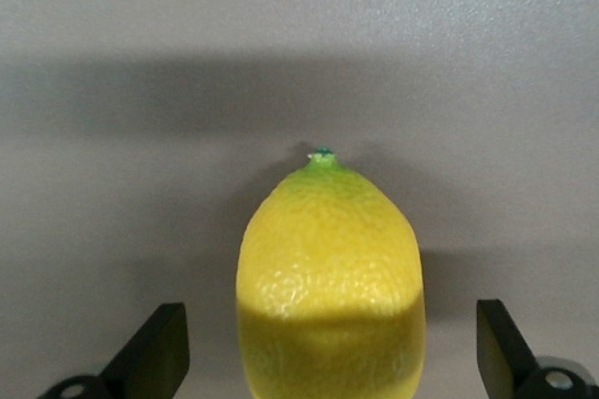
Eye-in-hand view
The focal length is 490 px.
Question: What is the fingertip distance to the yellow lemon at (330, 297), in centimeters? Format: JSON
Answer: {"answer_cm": 4.0}

